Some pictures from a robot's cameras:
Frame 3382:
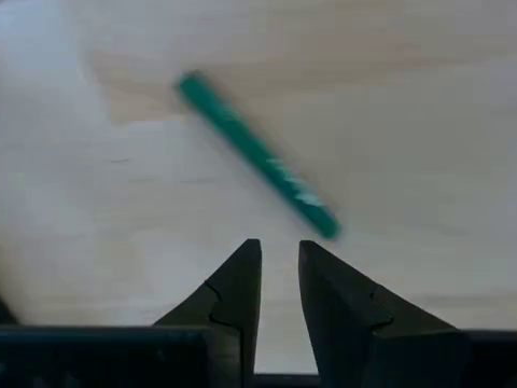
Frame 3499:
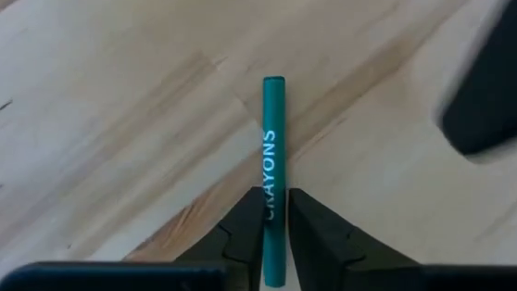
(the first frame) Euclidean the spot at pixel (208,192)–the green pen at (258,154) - 27 mm.
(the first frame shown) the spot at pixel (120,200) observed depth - 141 mm.
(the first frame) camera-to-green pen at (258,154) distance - 118 mm.
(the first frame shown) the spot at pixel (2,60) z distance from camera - 117 mm.
